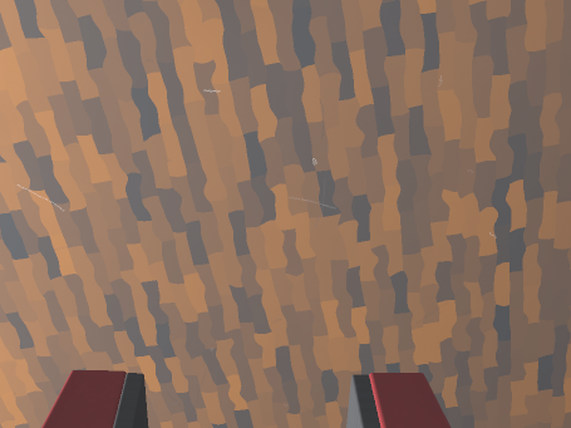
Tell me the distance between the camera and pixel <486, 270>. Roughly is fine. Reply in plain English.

The depth of pixel <486, 270> is 46 centimeters.

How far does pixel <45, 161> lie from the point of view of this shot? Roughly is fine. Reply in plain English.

The depth of pixel <45, 161> is 41 centimeters.

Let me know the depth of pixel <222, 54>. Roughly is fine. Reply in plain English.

Pixel <222, 54> is at a depth of 39 centimeters.

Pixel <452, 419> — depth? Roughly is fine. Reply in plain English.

As far as I can tell, pixel <452, 419> is 52 centimeters from the camera.

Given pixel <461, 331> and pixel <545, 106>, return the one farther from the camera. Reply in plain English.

Checking pixel <461, 331> against pixel <545, 106>, the farther from the camera turns out to be pixel <461, 331>.

